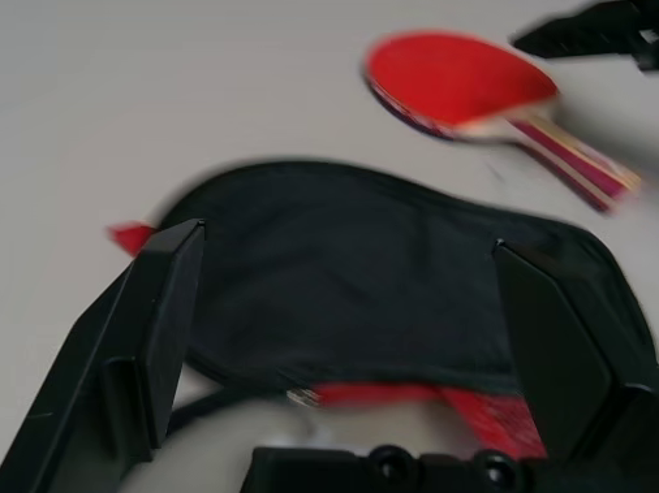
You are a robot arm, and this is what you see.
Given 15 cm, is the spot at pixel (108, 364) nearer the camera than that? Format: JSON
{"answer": true}
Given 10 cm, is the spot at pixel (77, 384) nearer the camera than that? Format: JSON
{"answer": true}
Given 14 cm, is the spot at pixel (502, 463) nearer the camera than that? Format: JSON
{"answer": true}
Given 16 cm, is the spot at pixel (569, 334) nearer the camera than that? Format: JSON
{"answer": true}
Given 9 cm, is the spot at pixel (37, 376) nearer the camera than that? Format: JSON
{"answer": false}
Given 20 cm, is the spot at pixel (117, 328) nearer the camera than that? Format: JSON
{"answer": true}
